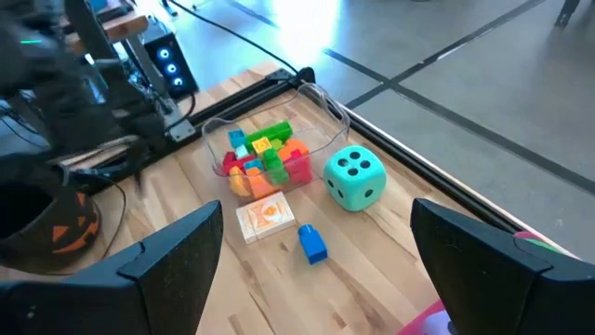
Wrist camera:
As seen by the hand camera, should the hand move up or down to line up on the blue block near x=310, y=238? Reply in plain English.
Aiming the end effector at the blue block near x=310, y=238 requires, in the camera image, a move down.
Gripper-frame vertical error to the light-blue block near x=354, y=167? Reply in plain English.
The gripper's vertical error to the light-blue block near x=354, y=167, expressed in its own frame, is 12.2 centimeters down.
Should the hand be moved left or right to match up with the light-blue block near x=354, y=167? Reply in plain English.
To reach the light-blue block near x=354, y=167, the hand has to go right.
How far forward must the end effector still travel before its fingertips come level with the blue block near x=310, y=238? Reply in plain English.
To be level with the blue block near x=310, y=238, the gripper must still advance 30.7 centimeters.
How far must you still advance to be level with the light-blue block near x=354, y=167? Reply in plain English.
The remaining forward travel before the fingers are even with the light-blue block near x=354, y=167 is 36.4 centimeters.
